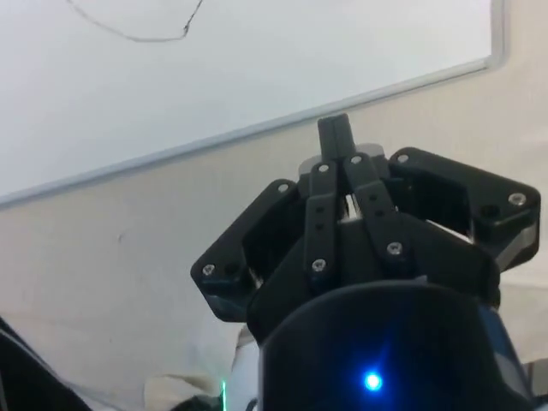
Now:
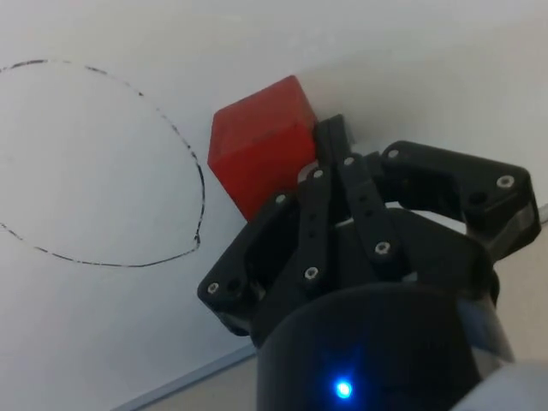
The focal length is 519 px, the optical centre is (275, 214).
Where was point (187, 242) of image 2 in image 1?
[178, 29]
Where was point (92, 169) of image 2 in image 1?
out of view
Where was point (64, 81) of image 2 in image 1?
out of view
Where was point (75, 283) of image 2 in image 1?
[78, 44]
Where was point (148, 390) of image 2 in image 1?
[94, 169]
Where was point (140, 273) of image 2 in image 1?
[132, 50]
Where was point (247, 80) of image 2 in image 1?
out of view
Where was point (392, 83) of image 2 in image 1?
out of view
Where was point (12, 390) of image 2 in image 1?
out of view
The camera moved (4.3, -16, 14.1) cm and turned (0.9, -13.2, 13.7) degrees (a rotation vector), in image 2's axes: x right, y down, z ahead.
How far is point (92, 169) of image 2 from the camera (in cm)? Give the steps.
In image 1: out of view, so can't triangulate
Estimated depth ≈ 30.1 cm
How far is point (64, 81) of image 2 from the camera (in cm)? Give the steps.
In image 1: out of view, so can't triangulate
Estimated depth ≈ 26.6 cm
